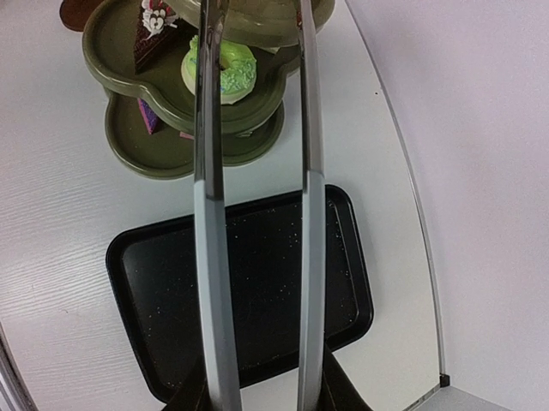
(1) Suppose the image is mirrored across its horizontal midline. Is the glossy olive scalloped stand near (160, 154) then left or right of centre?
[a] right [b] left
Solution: b
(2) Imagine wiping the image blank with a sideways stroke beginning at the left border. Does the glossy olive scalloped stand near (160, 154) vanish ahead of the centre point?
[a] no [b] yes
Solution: b
